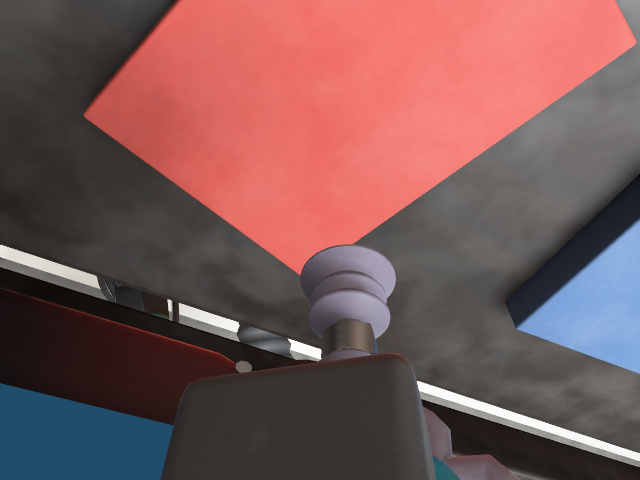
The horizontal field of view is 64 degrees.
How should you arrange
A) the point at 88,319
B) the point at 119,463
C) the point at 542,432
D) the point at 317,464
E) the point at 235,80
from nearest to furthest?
the point at 317,464, the point at 119,463, the point at 88,319, the point at 235,80, the point at 542,432

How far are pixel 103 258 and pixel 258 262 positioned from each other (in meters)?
0.10

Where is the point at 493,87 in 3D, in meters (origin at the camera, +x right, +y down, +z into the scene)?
(0.086, -0.075, 0.254)

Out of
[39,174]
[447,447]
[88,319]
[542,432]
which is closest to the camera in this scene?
[447,447]

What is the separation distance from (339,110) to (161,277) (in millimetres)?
182

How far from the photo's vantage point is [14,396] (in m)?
0.13

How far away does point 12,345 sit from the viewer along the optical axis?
0.16 meters

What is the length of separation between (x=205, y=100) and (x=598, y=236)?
9.98 inches

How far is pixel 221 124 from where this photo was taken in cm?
26.2

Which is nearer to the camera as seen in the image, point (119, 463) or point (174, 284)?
point (119, 463)

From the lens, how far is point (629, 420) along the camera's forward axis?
0.50m

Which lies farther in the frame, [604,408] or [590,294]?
[604,408]

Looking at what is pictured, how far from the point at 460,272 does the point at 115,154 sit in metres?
0.24

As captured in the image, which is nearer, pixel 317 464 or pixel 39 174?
pixel 317 464

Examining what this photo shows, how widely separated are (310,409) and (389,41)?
0.694ft

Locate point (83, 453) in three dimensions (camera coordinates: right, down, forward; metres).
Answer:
(-0.061, 0.055, 0.132)

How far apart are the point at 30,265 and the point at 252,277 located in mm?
1153

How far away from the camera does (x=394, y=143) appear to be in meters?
0.27

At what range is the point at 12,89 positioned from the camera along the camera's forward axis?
270 mm

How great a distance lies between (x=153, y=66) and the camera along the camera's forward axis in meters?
0.24

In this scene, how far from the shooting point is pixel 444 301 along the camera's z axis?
1.262ft

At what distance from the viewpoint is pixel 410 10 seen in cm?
22.9

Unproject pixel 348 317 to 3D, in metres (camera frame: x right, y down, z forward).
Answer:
(0.007, 0.018, 0.120)
